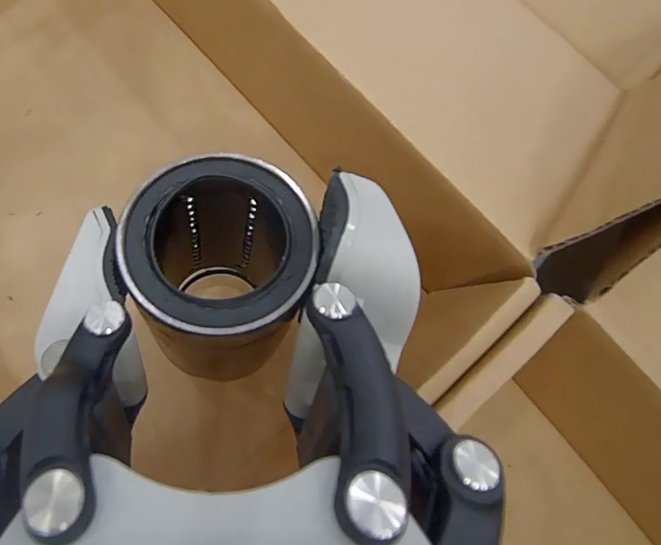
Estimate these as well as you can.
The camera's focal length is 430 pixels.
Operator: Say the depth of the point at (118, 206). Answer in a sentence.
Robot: Looking through the camera, the point at (118, 206) is about 18.9cm away.
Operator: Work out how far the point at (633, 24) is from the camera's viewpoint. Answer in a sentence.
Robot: Relative to the camera, the point at (633, 24) sits at a depth of 27.0cm.
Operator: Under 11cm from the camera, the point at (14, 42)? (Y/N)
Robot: N
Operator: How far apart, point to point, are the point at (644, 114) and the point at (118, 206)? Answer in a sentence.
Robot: Taking depth into account, the point at (644, 114) and the point at (118, 206) are 25.2cm apart.
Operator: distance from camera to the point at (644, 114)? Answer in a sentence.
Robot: The camera sees the point at (644, 114) at a depth of 21.6cm.
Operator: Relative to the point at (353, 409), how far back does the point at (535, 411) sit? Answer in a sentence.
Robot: The point at (535, 411) sits deeper in the scene than the point at (353, 409), by 13.9cm.
